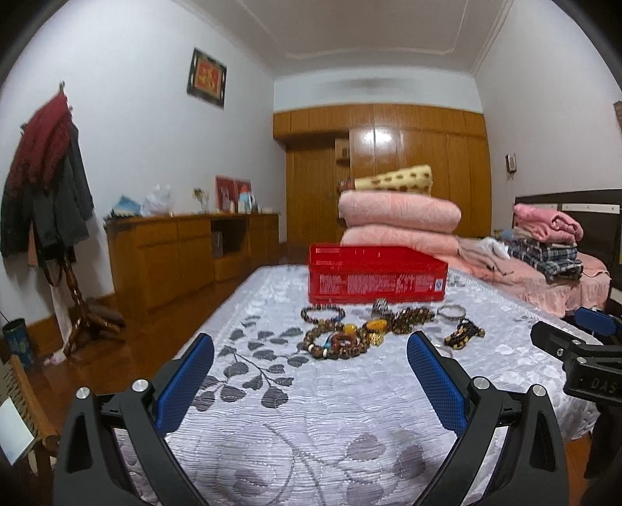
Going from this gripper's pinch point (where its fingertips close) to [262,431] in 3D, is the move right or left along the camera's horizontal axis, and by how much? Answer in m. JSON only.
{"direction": "left", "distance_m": 0.033}

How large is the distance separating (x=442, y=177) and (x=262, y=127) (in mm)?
2896

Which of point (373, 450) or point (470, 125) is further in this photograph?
point (470, 125)

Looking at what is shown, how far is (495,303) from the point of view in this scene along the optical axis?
0.34m

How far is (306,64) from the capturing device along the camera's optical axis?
296.6 centimetres

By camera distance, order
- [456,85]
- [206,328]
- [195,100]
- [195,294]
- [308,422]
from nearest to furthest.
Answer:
[308,422], [206,328], [195,294], [195,100], [456,85]

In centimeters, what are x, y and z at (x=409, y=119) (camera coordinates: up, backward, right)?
(225.4, -298.4, 152.0)

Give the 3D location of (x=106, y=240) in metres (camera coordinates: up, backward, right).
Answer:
(0.188, -1.305, -1.548)

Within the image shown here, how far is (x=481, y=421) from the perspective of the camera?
4.3 centimetres

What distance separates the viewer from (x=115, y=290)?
4.586 feet

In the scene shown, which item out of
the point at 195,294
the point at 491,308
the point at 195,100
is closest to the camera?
the point at 491,308

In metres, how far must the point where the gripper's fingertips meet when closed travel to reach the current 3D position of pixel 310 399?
0.08

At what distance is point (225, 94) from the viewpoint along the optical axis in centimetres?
233.8

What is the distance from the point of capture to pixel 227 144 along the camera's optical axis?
258.7 centimetres

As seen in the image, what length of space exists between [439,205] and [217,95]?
2749 millimetres

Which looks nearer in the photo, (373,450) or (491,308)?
(373,450)

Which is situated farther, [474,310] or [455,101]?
[455,101]

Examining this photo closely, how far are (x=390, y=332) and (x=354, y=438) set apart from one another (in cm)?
16.9

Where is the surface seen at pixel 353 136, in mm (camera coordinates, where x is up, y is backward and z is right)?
(1998, -3294, 665)

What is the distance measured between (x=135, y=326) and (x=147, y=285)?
29.4cm

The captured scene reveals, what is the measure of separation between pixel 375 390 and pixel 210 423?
0.13 metres

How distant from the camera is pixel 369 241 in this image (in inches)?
46.38

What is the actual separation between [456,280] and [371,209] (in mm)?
729

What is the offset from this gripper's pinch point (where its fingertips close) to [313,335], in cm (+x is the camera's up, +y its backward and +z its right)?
(-4.7, -13.8, 0.3)

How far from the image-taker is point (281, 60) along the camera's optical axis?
280.7cm

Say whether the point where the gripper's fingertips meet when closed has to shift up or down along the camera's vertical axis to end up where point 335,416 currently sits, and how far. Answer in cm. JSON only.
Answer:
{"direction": "down", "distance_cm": 7.4}

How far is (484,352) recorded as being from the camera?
20.6 cm
